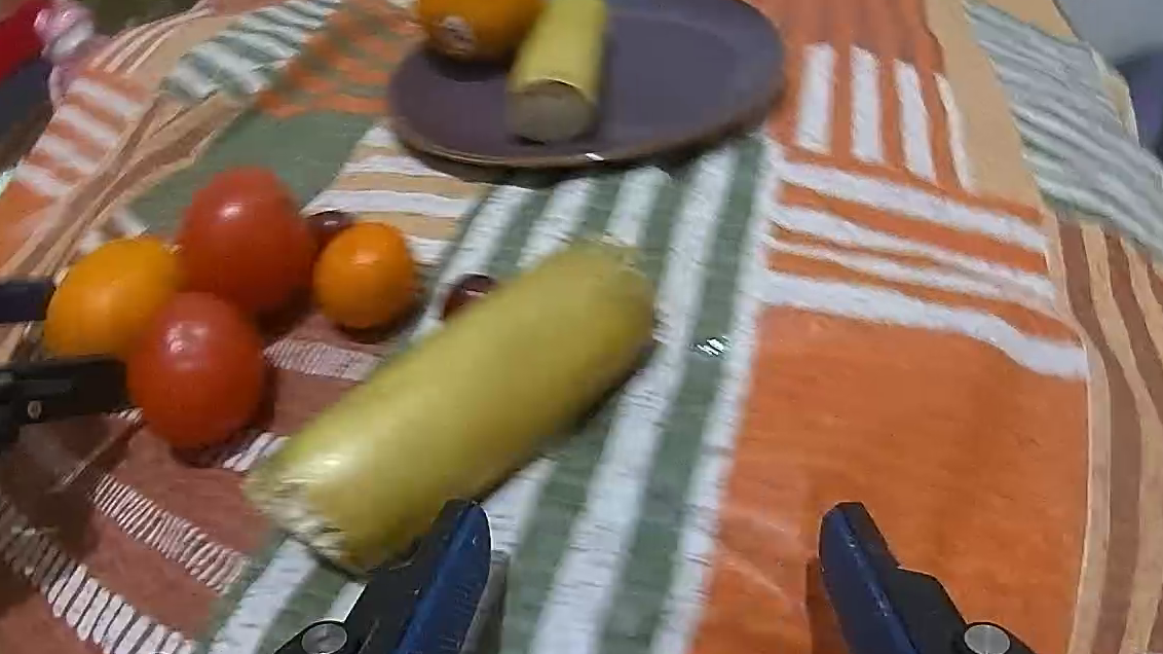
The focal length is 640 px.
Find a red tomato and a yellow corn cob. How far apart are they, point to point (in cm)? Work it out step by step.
Red tomato: at (197, 371), depth ≈ 14.4 cm
Yellow corn cob: at (460, 408), depth ≈ 13.9 cm
Gap in the image plane ≈ 8.3 cm
Depth gap = 14.4 - 13.9 = 0.5 cm
Total distance = √(gap in the image plane² + depth gap²) = √(8.3² + 0.5²) = 8.3 cm
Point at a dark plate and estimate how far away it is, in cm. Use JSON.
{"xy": [695, 65], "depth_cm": 28.2}
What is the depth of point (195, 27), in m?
0.330
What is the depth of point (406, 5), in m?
0.350
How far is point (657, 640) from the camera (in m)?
0.123
